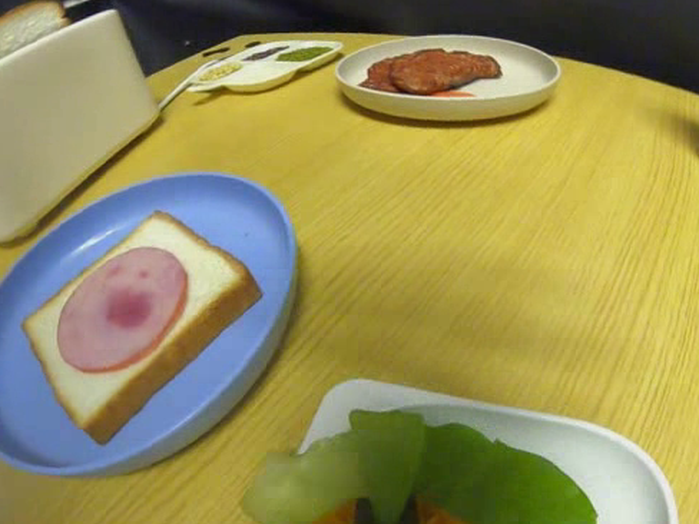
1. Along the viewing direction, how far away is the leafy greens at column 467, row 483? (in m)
about 0.13 m
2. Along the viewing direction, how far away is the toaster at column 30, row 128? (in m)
about 0.31 m
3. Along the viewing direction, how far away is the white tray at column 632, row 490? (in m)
about 0.13 m
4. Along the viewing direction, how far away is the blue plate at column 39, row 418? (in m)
about 0.19 m
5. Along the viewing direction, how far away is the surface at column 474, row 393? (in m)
about 0.18 m
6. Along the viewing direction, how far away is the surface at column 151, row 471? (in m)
about 0.17 m
